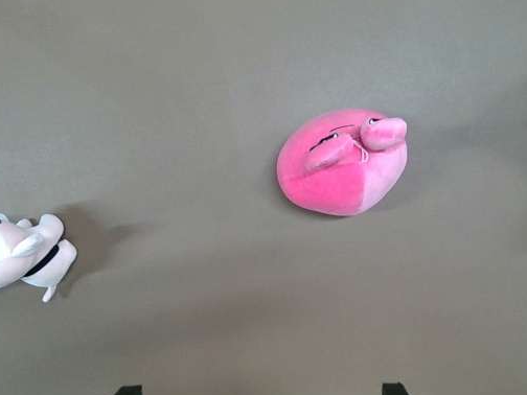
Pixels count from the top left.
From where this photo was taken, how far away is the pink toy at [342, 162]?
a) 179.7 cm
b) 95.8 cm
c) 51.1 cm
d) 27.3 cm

c) 51.1 cm

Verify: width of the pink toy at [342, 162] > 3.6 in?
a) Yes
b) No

a) Yes

